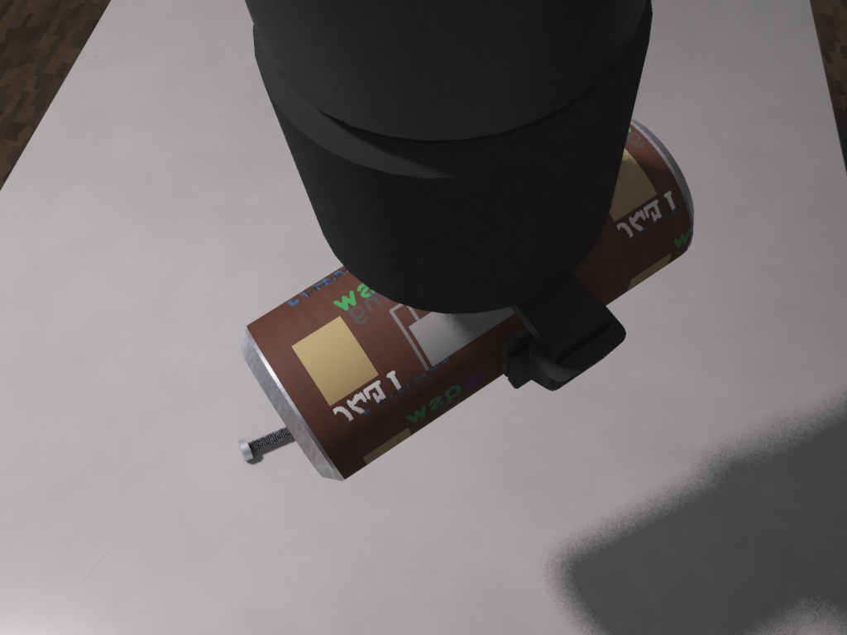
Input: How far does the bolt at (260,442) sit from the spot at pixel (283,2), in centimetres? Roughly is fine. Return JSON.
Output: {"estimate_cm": 34}
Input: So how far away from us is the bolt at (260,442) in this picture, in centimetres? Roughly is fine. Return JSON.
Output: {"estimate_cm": 43}
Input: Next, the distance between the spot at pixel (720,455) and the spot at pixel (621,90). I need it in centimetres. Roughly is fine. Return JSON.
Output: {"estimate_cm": 35}
